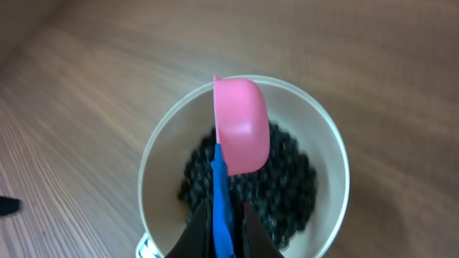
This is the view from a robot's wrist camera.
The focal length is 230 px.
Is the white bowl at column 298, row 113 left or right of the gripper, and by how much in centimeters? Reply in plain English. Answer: Best guess: 6.2 centimeters right.
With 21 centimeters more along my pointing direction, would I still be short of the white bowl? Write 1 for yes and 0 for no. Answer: 0
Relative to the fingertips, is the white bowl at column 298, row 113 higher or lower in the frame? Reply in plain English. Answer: In the frame, the white bowl at column 298, row 113 appears higher than the fingertips.
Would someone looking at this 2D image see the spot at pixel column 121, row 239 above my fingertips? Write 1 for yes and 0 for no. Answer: 0.
